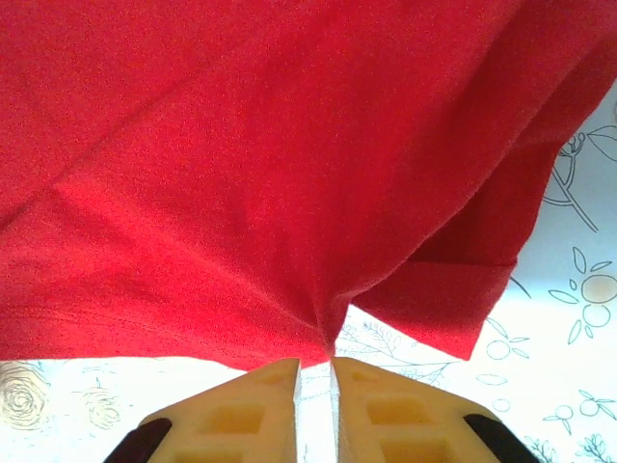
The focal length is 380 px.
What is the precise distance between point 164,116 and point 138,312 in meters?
0.08

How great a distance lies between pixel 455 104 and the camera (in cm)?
11.6

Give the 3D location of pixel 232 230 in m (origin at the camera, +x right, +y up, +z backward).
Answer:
(-0.029, 0.000, -0.138)

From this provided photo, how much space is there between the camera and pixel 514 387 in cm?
14.4

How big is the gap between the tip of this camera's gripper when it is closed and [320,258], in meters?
0.04

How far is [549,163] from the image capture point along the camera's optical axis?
126 millimetres

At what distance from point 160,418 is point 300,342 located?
0.09 meters

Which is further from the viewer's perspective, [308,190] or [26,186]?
[26,186]

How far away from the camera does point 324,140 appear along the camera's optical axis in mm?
130

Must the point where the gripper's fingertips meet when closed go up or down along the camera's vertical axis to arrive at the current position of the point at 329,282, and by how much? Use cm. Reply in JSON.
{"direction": "up", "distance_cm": 1.8}

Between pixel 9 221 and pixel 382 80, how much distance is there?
0.536ft

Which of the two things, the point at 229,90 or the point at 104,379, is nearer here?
the point at 229,90

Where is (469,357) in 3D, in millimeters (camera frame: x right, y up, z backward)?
(58, -46, -136)

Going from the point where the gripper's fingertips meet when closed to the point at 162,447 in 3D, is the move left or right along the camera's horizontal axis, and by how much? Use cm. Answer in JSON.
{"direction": "left", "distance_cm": 2.4}

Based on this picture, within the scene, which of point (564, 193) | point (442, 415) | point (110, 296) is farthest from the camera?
point (110, 296)

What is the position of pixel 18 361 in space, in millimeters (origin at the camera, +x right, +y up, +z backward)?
(-135, -60, -171)

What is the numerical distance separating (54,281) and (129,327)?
1.48 inches

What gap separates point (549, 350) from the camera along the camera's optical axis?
0.463 ft

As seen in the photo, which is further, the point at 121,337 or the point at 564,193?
the point at 121,337

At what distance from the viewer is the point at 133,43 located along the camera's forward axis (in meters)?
0.14

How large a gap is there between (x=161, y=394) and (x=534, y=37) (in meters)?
0.19

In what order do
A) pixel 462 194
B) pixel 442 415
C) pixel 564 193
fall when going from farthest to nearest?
1. pixel 564 193
2. pixel 462 194
3. pixel 442 415

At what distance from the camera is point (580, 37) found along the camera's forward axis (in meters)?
0.11

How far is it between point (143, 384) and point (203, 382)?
28 millimetres

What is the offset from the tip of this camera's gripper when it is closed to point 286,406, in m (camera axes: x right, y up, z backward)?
(-0.006, 0.004, 0.026)

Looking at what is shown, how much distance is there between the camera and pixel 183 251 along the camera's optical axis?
0.14m

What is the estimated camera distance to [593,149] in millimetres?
132
